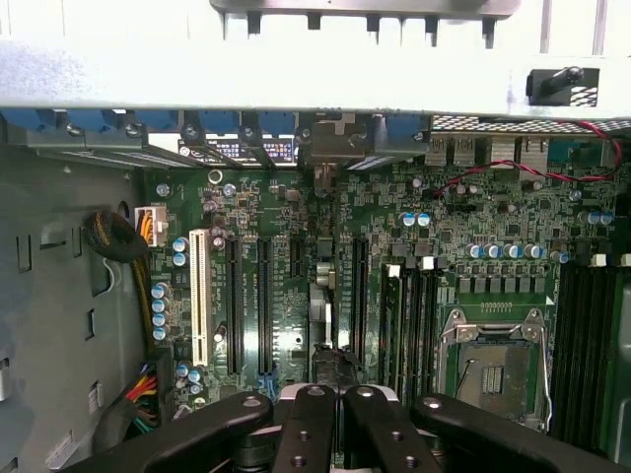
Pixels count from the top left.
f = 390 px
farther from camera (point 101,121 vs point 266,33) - point 266,33
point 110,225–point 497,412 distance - 275 mm
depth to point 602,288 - 264 mm
